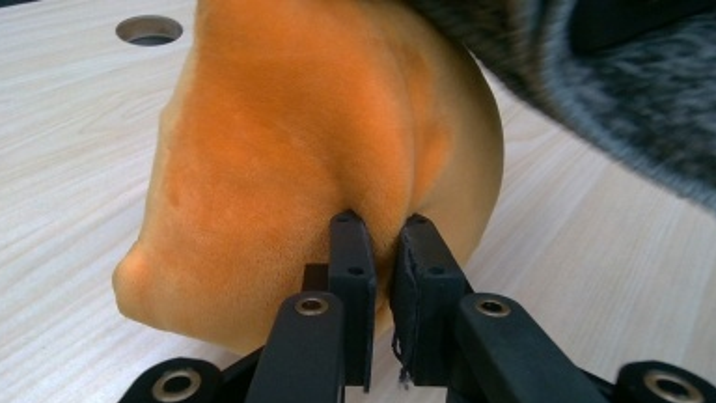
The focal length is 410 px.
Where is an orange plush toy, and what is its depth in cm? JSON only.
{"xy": [330, 116], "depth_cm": 9.2}
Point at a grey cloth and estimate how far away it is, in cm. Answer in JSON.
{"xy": [644, 96], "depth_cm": 8.6}
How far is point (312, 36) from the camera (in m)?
0.087
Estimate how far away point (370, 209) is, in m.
0.096
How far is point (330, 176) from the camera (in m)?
0.097
